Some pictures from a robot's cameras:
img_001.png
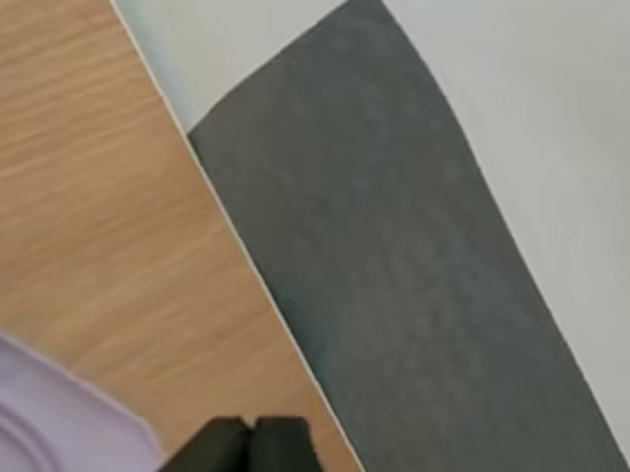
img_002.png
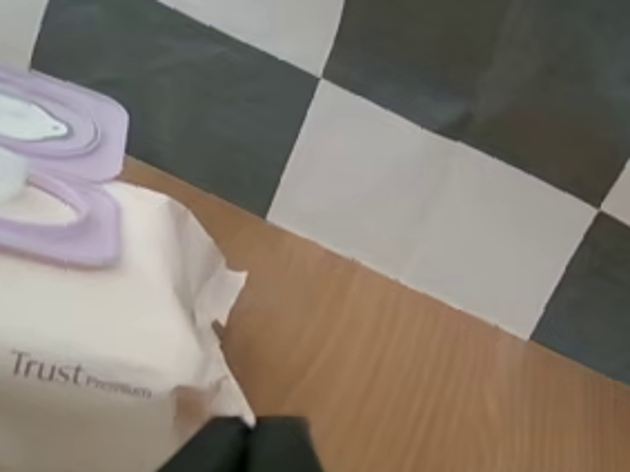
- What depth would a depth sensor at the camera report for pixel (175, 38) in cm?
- ~46.0 cm
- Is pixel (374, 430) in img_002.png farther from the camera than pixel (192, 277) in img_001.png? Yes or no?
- yes
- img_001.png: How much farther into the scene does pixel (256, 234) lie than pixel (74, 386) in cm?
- ~4.5 cm
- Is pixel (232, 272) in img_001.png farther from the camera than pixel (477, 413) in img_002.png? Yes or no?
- no
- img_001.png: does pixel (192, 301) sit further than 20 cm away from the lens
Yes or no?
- yes
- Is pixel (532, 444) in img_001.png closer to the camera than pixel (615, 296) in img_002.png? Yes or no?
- yes
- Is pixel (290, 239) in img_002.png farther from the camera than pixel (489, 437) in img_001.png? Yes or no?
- yes
